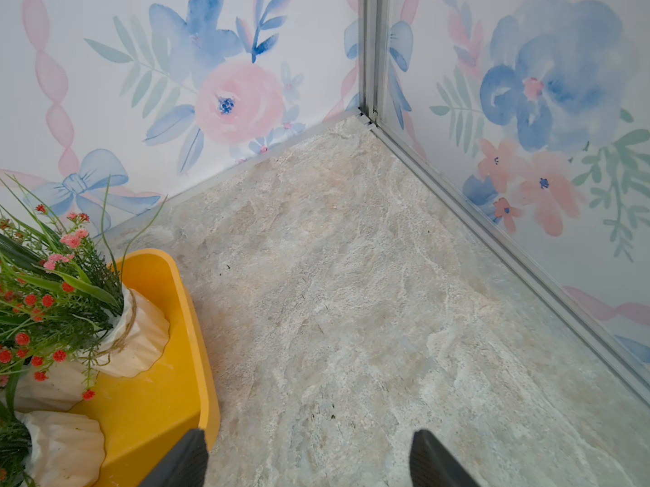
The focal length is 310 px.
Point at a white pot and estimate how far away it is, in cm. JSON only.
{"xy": [65, 459], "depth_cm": 30.6}
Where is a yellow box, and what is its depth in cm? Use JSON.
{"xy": [147, 409], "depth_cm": 37.7}
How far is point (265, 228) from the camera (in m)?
0.496
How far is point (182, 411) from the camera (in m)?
0.368
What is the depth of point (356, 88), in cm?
52.4
